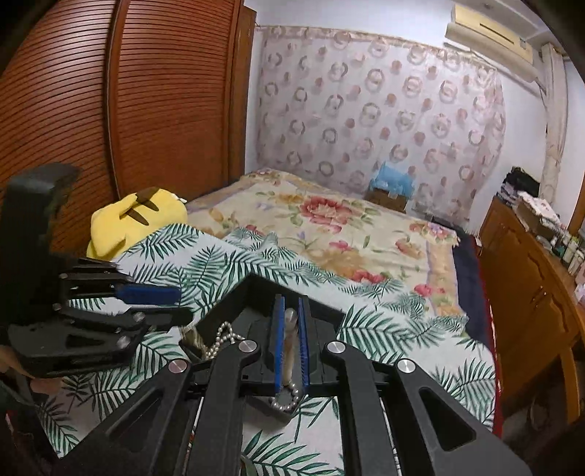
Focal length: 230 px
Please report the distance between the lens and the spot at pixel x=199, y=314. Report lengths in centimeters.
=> 28.2
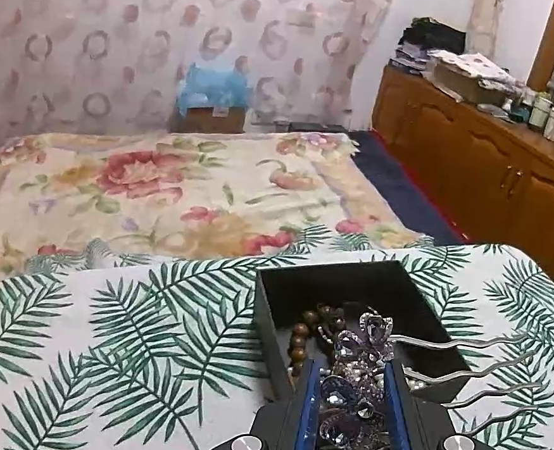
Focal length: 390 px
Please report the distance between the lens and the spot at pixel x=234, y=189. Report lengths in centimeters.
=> 111.4
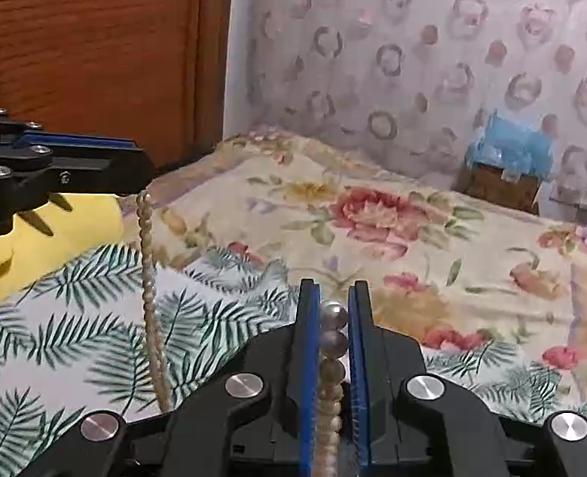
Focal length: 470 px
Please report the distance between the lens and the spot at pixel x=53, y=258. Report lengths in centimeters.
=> 72.9
